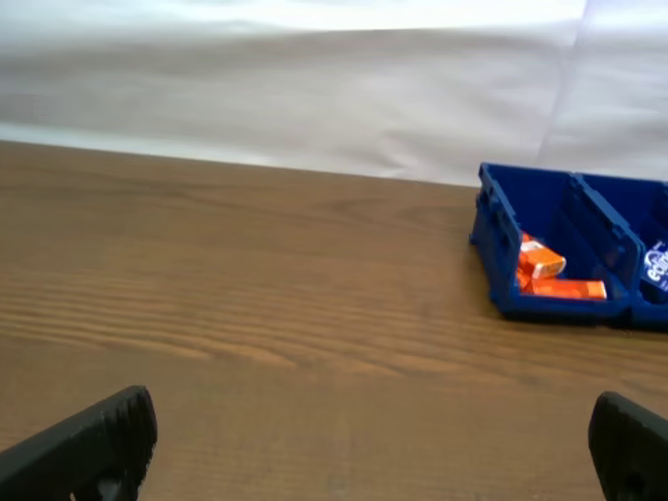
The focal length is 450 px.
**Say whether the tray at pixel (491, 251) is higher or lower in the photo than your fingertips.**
Higher.

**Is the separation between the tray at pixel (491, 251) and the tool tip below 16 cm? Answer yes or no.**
No.

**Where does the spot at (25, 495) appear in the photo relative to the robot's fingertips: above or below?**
Below.

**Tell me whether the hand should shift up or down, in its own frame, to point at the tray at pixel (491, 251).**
Down.

